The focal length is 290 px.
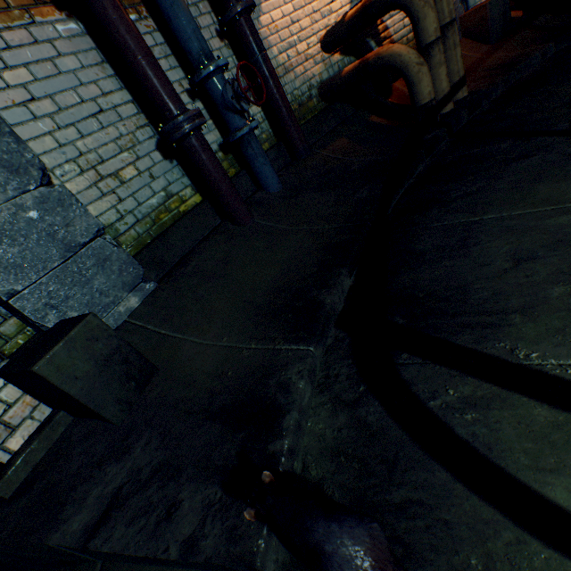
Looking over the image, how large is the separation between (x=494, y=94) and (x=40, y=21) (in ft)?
13.0

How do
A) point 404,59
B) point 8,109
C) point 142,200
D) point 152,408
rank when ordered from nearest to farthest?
point 152,408 < point 8,109 < point 142,200 < point 404,59

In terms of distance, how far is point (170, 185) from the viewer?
8.13ft

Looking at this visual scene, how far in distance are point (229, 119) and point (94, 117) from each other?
1048 mm

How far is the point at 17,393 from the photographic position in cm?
147

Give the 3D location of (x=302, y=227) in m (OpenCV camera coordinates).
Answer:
(0.15, -0.49, 2.41)

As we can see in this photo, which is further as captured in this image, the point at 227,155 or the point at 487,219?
the point at 227,155

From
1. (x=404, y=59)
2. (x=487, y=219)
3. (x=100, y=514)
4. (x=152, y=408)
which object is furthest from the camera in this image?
(x=404, y=59)

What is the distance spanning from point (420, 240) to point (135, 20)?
2.79 metres

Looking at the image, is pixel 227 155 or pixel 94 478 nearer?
pixel 94 478

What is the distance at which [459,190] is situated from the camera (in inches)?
77.7

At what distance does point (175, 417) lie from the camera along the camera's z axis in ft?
4.47

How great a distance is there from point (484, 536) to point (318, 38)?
4.49 m

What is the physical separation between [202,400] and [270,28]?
3750 millimetres

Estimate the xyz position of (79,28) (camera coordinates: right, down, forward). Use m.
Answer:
(-1.46, -1.82, 2.02)

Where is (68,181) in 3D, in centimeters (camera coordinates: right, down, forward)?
(-145, -70, 191)

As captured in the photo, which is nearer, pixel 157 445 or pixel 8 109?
pixel 157 445

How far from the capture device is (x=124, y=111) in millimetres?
2221

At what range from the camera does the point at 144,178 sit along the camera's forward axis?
2.31 m

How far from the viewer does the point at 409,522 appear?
803 millimetres

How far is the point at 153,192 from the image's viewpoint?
2.36m

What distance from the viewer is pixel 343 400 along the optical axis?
1189 millimetres

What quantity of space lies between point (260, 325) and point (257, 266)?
2.11ft
